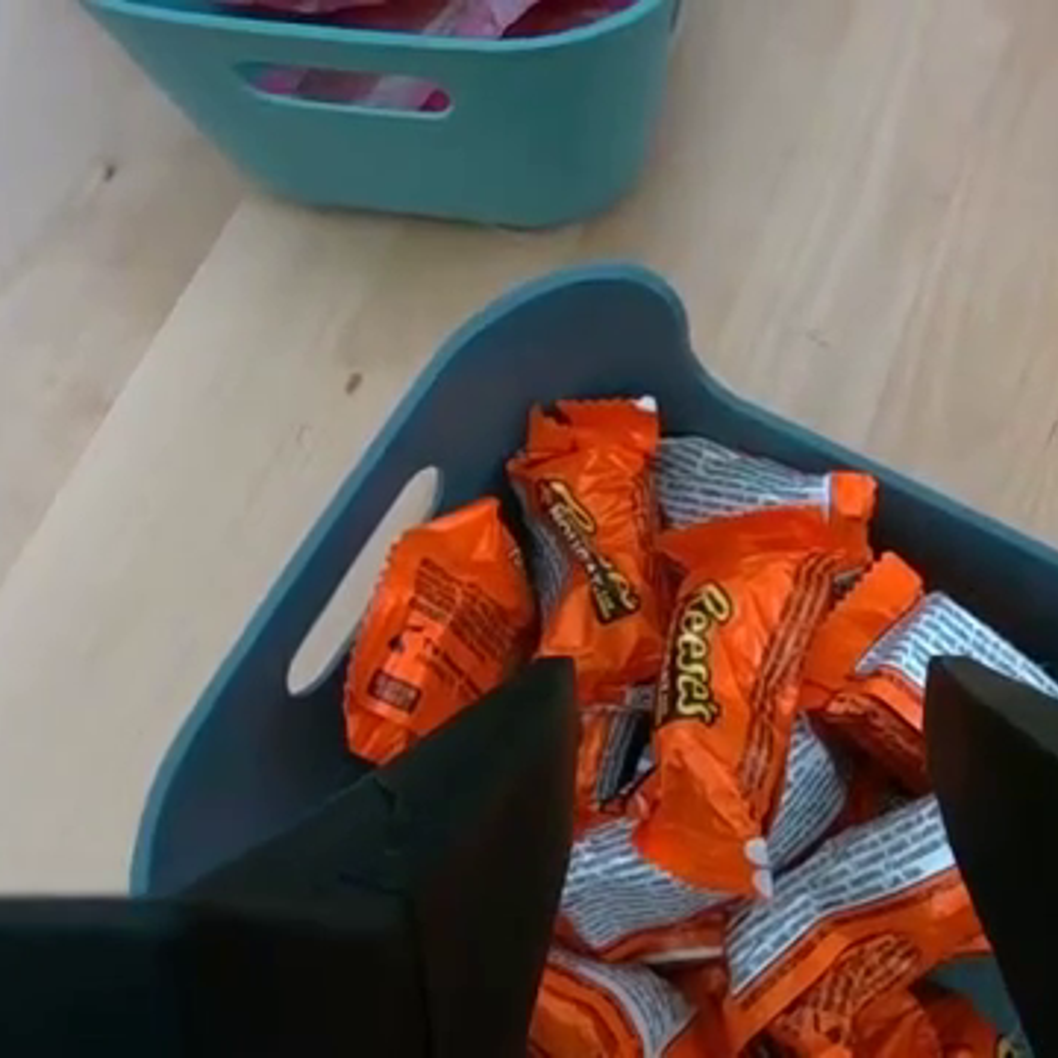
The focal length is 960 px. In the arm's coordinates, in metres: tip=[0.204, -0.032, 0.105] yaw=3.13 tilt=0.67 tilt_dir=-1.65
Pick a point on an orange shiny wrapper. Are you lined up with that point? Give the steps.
Orange shiny wrapper: at (580, 468)
Where the gripper would land if lowered vertically: (722, 750)
Error right in the picture ~ -0.026 m
Error up in the picture ~ 0.061 m
Picture right, in the arm's axes = (cos(yaw), sin(yaw)) = (cos(3.13), sin(3.13)) = (-1.000, 0.012)
Picture up, in the arm's axes = (-sin(yaw), cos(yaw)) = (-0.012, -1.000)
Move = error right * picture right + error up * picture up = -0.026 * (-1.000, 0.012) + 0.061 * (-0.012, -1.000) = (0.025, -0.061) m
New position = tip + move = (0.204, -0.032) + (0.025, -0.061) = (0.229, -0.093) m
Length of the move = sqrt(0.025**2 + (-0.061)**2) = 0.066 m
Lined up (within 0.02 m)? 0.066 >= 0.02, so no
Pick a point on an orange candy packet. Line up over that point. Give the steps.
Orange candy packet: at (448, 627)
Where the gripper would land if lowered vertically: (722, 750)
Error right in the picture ~ -0.048 m
Error up in the picture ~ 0.023 m
Picture right, in the arm's axes = (cos(yaw), sin(yaw)) = (cos(3.13), sin(3.13)) = (-1.000, 0.012)
Picture up, in the arm's axes = (-sin(yaw), cos(yaw)) = (-0.012, -1.000)
Move = error right * picture right + error up * picture up = -0.048 * (-1.000, 0.012) + 0.023 * (-0.012, -1.000) = (0.048, -0.024) m
New position = tip + move = (0.204, -0.032) + (0.048, -0.024) = (0.252, -0.056) m
Length of the move = sqrt(0.048**2 + (-0.024)**2) = 0.054 m
Lined up already (within 0.02 m)? 0.054 >= 0.02, so no
